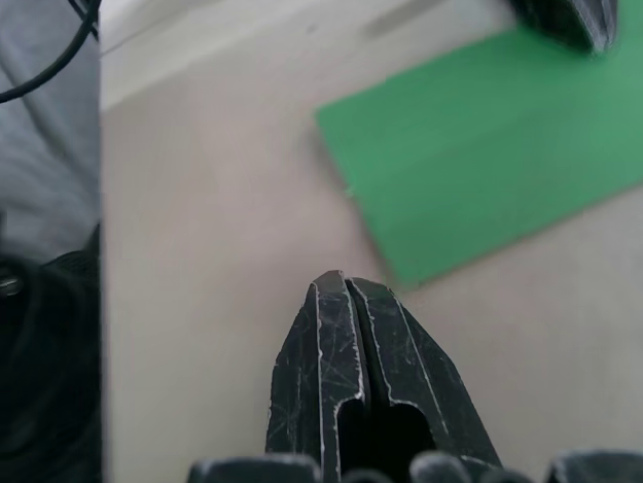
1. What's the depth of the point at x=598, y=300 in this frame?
approximately 3.6 inches
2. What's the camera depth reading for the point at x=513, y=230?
approximately 4.1 inches
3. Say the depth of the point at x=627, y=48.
approximately 4.8 inches
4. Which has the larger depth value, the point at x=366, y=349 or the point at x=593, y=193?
the point at x=593, y=193
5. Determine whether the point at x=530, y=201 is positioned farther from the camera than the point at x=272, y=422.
yep
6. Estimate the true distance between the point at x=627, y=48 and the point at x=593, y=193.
approximately 2.1 inches
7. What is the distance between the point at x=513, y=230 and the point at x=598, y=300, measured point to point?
approximately 1.0 inches
